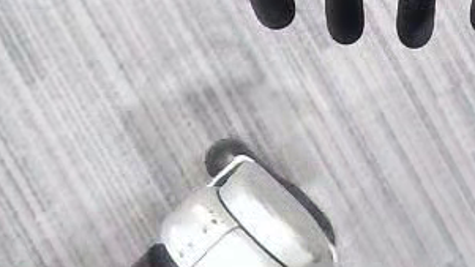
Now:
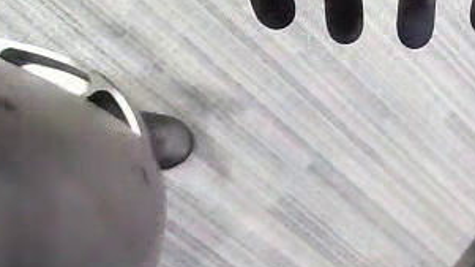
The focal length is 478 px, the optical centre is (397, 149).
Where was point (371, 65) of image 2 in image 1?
out of view
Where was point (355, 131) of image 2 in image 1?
out of view
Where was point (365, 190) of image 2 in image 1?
out of view
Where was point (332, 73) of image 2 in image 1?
out of view
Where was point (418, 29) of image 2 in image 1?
on the gripper
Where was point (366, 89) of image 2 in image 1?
out of view
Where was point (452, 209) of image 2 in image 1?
out of view
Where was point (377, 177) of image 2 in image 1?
out of view
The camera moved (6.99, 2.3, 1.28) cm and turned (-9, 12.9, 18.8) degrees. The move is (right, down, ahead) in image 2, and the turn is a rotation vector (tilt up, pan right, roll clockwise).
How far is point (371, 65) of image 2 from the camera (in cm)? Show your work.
Match in image 1: out of view, so can't triangulate
Depth by eye: about 64.8 cm
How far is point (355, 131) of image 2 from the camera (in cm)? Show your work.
Match in image 1: out of view, so can't triangulate
Depth by eye: about 63.7 cm
